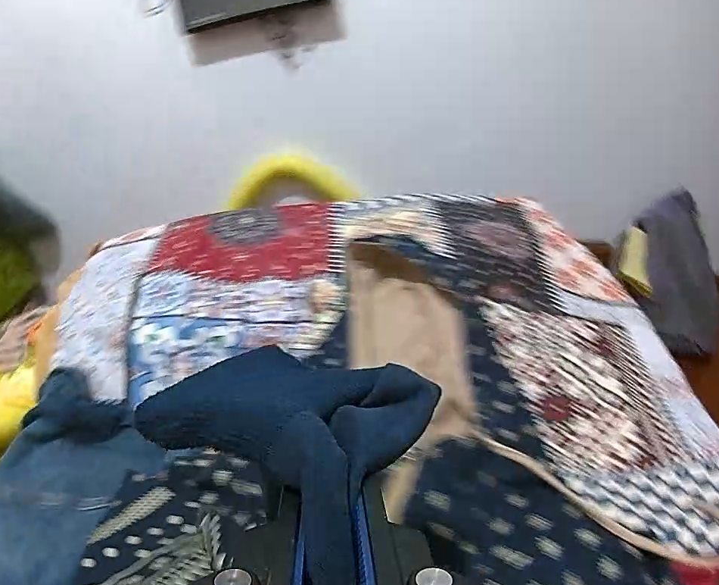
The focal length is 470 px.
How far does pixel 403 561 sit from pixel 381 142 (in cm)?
126.2

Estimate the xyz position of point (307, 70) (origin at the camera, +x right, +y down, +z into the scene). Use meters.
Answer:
(-0.126, -0.602, 1.155)

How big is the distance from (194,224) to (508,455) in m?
0.571

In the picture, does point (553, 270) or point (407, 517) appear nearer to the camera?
point (407, 517)

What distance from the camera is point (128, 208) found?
134.8 cm

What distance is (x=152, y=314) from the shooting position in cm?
52.1

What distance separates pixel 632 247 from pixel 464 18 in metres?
0.793

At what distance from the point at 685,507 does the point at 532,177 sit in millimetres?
1138

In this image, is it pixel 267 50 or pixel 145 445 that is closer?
pixel 145 445

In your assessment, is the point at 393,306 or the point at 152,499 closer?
the point at 152,499

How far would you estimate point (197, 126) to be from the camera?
1.232 meters

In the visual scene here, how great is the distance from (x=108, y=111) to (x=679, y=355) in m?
1.806

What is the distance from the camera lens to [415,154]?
1.260 meters

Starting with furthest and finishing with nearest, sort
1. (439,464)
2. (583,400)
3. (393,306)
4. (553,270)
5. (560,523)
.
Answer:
(553,270) > (393,306) > (583,400) > (439,464) > (560,523)

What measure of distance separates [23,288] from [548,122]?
1732 mm

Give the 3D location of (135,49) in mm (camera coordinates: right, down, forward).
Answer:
(-612, -734, 1110)

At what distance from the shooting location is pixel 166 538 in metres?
0.294

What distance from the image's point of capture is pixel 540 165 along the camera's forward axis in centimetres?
124.6

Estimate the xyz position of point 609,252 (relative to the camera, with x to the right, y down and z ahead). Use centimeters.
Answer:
(79.4, -15.6, 133.8)

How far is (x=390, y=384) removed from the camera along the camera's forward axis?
0.146 meters

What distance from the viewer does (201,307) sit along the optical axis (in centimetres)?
54.2

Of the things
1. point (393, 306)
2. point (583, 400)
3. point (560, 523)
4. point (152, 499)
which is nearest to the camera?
point (560, 523)

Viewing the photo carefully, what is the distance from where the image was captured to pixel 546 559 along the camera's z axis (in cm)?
23.1
